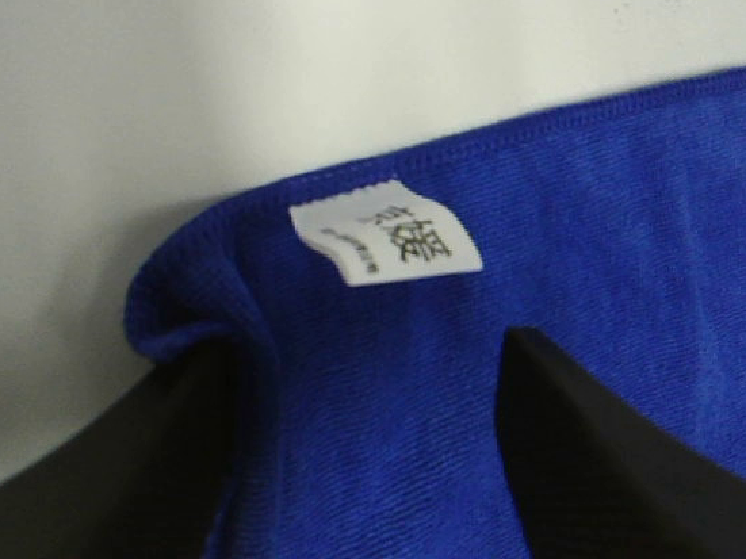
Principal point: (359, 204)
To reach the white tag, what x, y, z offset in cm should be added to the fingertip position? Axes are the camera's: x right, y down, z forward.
0.4, -2.5, -1.1

